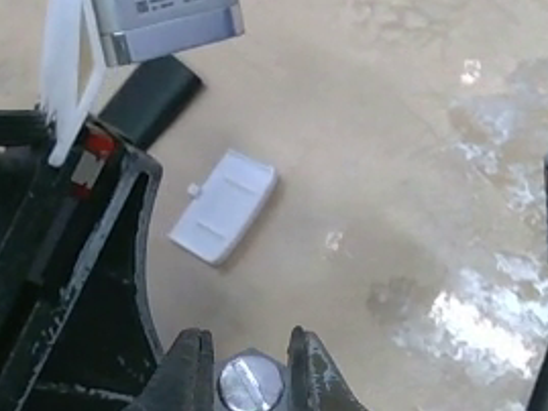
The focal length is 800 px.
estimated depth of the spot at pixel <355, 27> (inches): 14.5
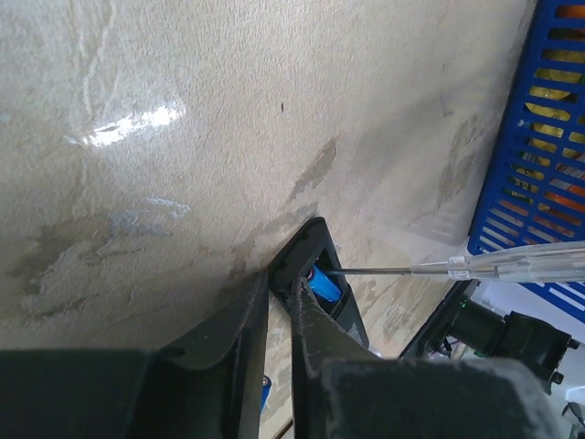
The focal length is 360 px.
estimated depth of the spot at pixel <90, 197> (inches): 3.4
